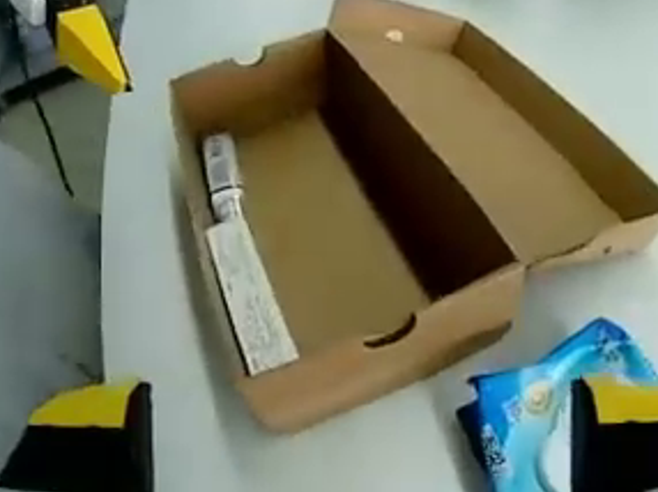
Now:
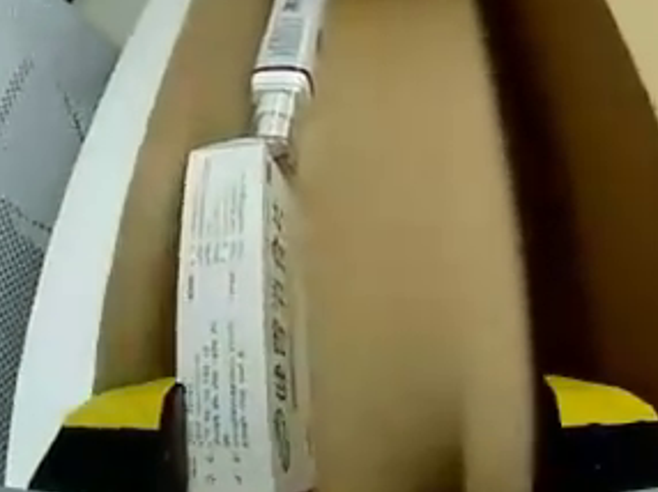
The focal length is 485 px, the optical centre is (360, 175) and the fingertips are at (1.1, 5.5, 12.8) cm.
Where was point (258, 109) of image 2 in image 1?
[222, 213]
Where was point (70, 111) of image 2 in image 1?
[78, 260]
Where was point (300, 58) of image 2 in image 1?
[232, 180]
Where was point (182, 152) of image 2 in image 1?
[200, 235]
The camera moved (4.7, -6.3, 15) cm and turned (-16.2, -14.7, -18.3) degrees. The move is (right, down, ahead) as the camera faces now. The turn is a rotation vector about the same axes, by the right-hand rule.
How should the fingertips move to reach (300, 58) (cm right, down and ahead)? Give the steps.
Match in image 1: (232, 180)
Lens distortion: small
With the camera's turn undone = (232, 180) rotated by (16.2, 14.7, 18.3) degrees = (382, 21)
Disparity in x = 382 - 300 = 82 px
Pixels from centre = 382 - 360 = 22 px
Depth = (focal length * move right - pixels from centre * move ahead) / disparity = (485 * 4.7 - 22 * 15) / 82 = (2279.5 - 330) / 82 = 1949.5 / 82 = 23.8 cm
Right of the camera ~ -3.0 cm
Down from the camera ~ -5.9 cm
From the fingertips = (right, down, depth) - fingertips = (-3.0, -5.9, 23.8) - (1.1, 5.5, 12.8) = (-4.1, -11.4, 11.0) cm
Would the fingertips close on that exact spot? no
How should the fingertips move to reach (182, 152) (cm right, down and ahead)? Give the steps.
Match in image 1: (200, 235)
Lens distortion: small
With the camera's turn undone = (200, 235) rotated by (16.2, 14.7, 18.3) degrees = (338, 67)
Disparity in x = 338 - 182 = 156 px
Pixels from centre = 338 - 360 = -22 px
Depth = (focal length * move right - pixels from centre * move ahead) / disparity = (485 * 4.7 - (-22) * 15) / 156 = (2279.5 - (-330)) / 156 = 2609.5 / 156 = 16.7 cm
Right of the camera ~ -6.4 cm
Down from the camera ~ -0.8 cm
From the fingertips = (right, down, depth) - fingertips = (-6.4, -0.8, 16.7) - (1.1, 5.5, 12.8) = (-7.5, -6.3, 3.9) cm
Would the fingertips close on that exact spot? no
